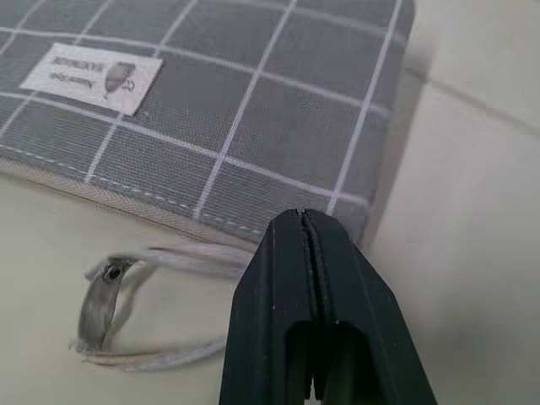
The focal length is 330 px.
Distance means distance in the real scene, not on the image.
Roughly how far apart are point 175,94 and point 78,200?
0.050 m

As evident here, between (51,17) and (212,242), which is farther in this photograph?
(51,17)

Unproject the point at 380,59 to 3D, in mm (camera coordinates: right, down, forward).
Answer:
(43, -54, 124)

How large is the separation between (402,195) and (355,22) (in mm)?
69

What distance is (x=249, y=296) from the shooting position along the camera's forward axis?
0.063m

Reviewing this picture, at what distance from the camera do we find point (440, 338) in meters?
0.093

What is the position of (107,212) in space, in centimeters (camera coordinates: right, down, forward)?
(-5.4, 0.3, 11.2)

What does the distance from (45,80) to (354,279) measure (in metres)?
0.129

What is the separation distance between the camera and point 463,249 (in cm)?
10.8

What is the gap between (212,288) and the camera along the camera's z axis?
0.098m

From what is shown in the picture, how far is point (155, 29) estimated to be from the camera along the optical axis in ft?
0.418

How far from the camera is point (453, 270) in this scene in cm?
10.4

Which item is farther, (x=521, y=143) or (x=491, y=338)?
(x=521, y=143)

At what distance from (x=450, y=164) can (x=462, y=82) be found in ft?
0.164

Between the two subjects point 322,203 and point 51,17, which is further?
point 51,17

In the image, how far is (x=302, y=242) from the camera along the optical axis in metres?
0.077

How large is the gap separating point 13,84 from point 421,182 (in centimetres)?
15.4

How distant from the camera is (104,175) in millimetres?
104

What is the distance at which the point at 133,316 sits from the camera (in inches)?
3.82

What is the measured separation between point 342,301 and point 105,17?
14.4cm

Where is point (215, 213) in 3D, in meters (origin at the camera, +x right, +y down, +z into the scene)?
(-0.015, 0.003, 0.098)
